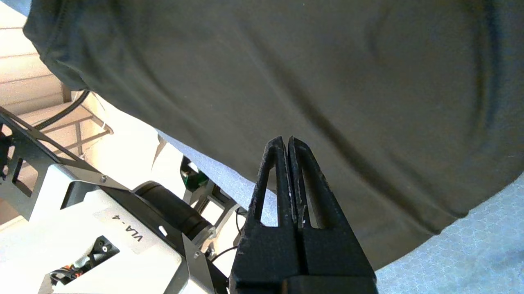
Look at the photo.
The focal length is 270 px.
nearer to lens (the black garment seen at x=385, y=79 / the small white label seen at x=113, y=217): The black garment.
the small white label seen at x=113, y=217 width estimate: 1.7 inches.
